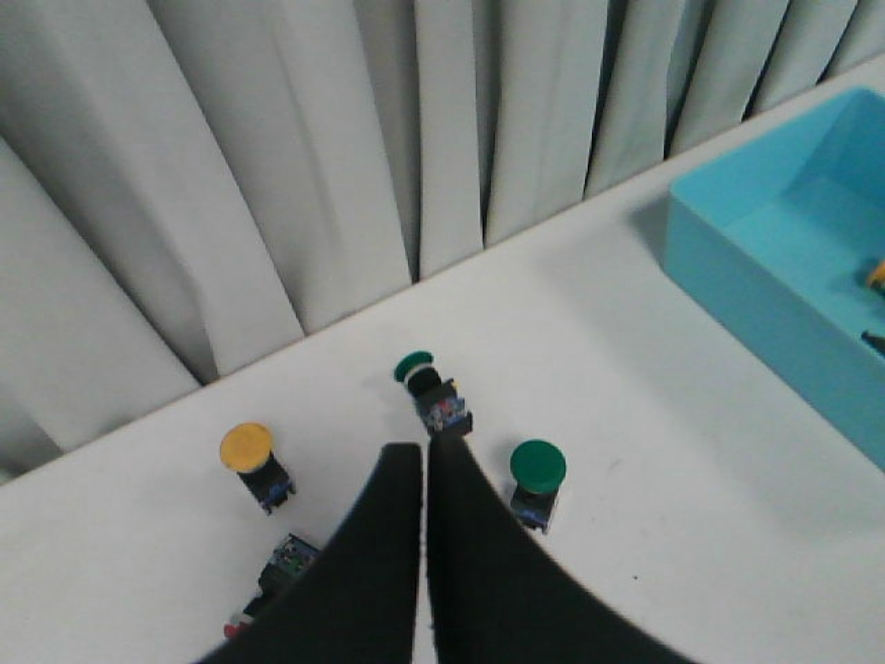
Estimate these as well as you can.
In this wrist-camera shot, is the yellow button at 246,446 to the right or the left of the box at 776,227?
Left.
From this view, does the yellow button at 246,446 appear narrower than 3 inches? Return a boolean.
True
The box at 776,227 won't move. To reach it, does the yellow button at 246,446 go up or down in the image?
Up.
